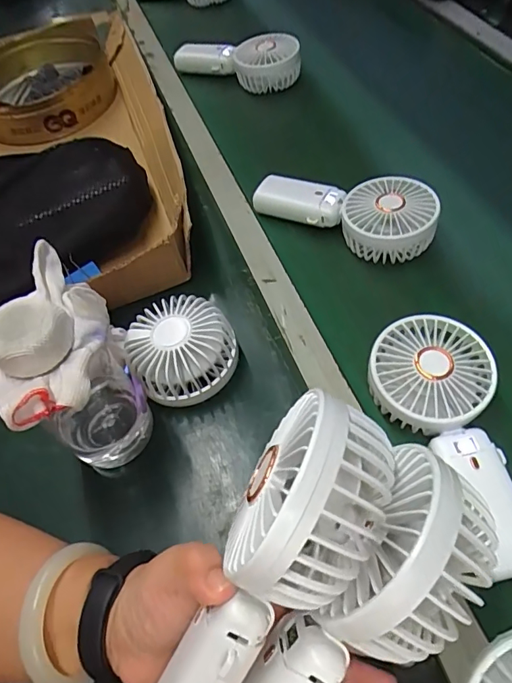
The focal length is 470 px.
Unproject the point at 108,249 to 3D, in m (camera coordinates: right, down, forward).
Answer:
(-0.144, -0.089, 0.465)

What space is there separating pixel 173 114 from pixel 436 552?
59.6 centimetres

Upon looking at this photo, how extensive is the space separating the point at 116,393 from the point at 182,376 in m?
0.053

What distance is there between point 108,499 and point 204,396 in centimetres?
10.4

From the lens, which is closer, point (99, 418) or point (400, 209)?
point (99, 418)

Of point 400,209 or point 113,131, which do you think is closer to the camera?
point 400,209

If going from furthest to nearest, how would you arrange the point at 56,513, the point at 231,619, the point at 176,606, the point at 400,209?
the point at 400,209, the point at 56,513, the point at 176,606, the point at 231,619

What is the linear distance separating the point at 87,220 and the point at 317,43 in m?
0.621

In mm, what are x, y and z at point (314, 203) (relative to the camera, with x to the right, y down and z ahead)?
(57, -135, 470)

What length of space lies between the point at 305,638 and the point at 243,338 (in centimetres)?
24.8

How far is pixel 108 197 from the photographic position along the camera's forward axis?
46.4 centimetres

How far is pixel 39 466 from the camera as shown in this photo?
36.8cm

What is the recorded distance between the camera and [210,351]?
1.181ft

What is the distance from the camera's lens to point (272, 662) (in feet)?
0.687

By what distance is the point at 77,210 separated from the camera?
0.453 meters

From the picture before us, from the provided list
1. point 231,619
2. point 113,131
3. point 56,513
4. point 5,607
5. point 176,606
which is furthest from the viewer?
point 113,131

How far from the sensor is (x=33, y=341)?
0.814ft

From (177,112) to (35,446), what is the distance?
44.8 cm

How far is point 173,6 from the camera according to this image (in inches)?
31.53

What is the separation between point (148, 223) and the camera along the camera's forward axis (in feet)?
1.579

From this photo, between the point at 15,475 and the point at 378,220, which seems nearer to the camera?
the point at 15,475

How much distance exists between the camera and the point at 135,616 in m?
0.232

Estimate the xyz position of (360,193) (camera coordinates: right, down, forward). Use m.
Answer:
(0.101, -0.142, 0.462)
